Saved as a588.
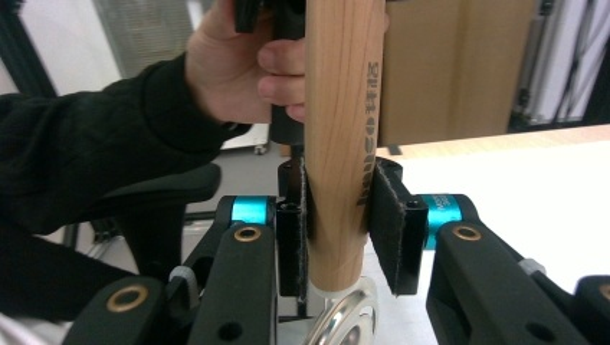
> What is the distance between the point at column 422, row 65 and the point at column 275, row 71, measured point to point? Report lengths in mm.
1693 millimetres
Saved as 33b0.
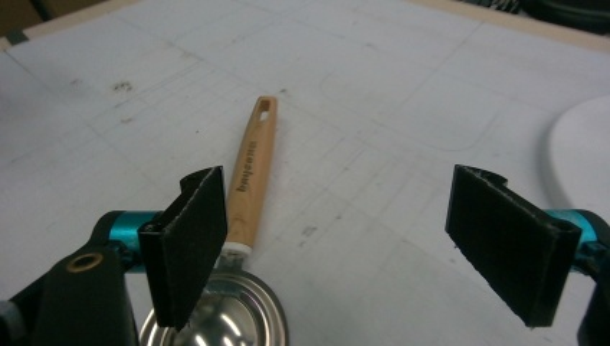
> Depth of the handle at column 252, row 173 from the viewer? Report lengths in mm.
194 millimetres
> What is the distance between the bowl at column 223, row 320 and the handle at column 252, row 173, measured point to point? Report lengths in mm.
83 millimetres
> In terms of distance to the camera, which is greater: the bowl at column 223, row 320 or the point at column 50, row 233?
the point at column 50, row 233
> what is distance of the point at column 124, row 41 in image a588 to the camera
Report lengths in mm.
1943 millimetres
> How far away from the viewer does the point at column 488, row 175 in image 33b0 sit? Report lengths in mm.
88 millimetres
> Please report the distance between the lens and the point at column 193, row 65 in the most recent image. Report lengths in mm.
318 millimetres
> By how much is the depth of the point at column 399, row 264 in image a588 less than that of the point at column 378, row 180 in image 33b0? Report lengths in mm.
138 millimetres
